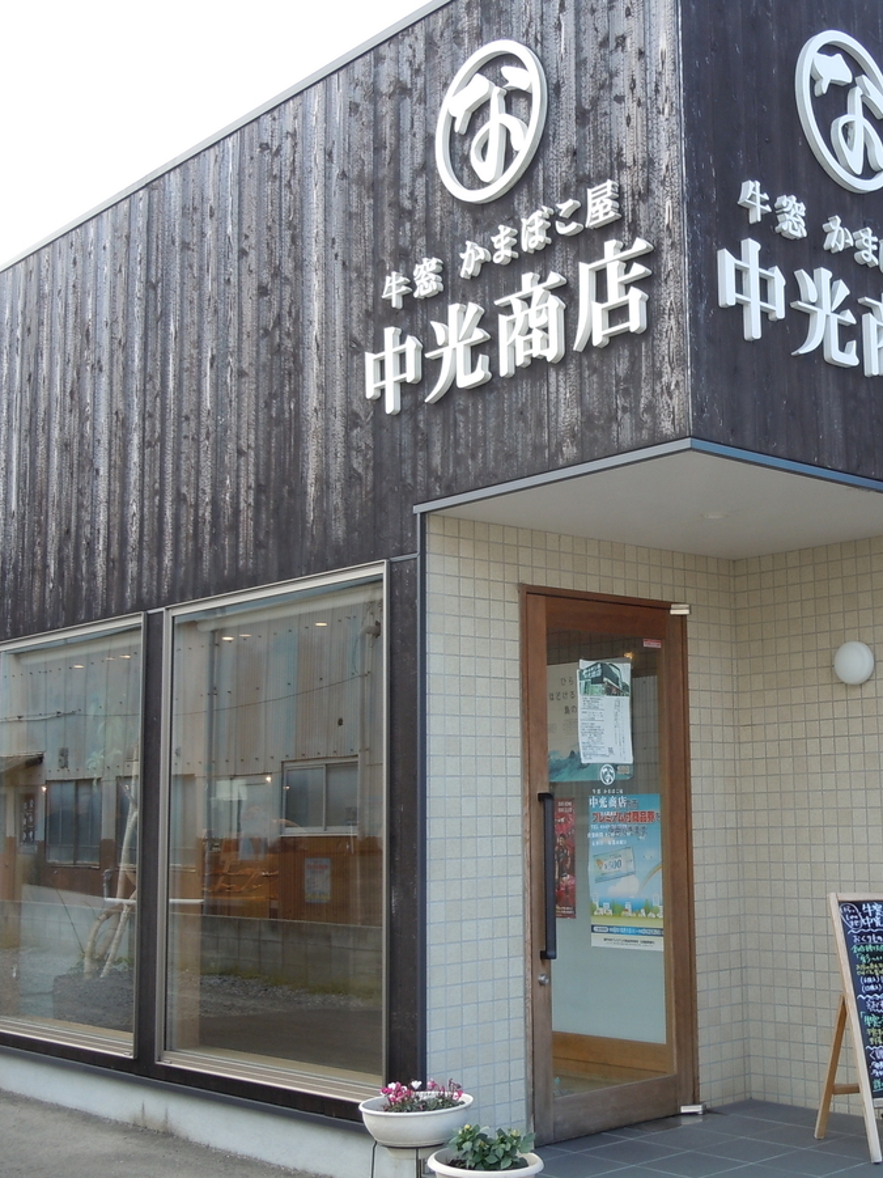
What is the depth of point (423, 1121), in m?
4.65
